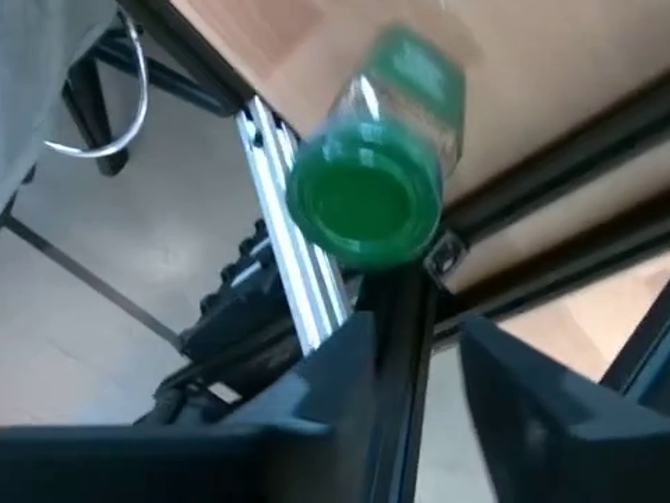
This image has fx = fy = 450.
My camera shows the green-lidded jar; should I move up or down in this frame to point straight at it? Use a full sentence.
From the wrist cam's viewpoint, getting the tool on the green-lidded jar means going up.
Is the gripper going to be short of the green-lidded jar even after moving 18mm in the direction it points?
yes
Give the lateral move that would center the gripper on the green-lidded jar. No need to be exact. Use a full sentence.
The side-to-side move that centers the gripper on the green-lidded jar is 9mm to the left.
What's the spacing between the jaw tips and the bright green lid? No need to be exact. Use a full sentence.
The separation between the fingertips and the bright green lid measures 53mm.
